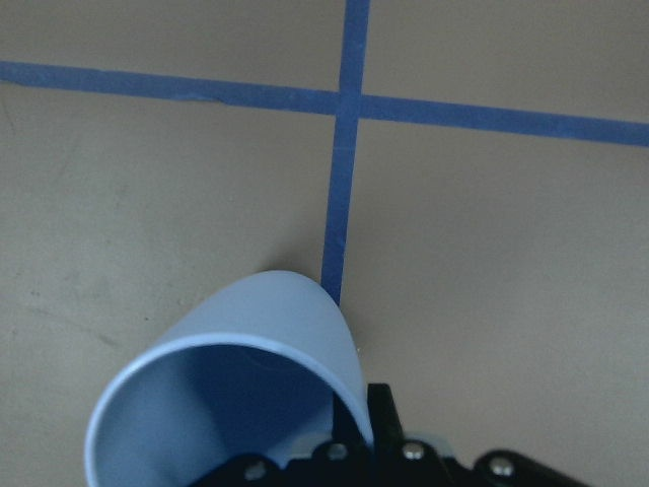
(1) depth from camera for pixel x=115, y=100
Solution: Roughly 207 millimeters
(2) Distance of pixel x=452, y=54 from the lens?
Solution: Roughly 197 millimeters
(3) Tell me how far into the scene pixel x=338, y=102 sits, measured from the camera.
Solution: Roughly 203 millimeters
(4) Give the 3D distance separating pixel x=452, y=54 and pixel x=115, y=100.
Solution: Roughly 147 millimeters
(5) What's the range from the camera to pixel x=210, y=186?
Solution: Roughly 214 millimeters
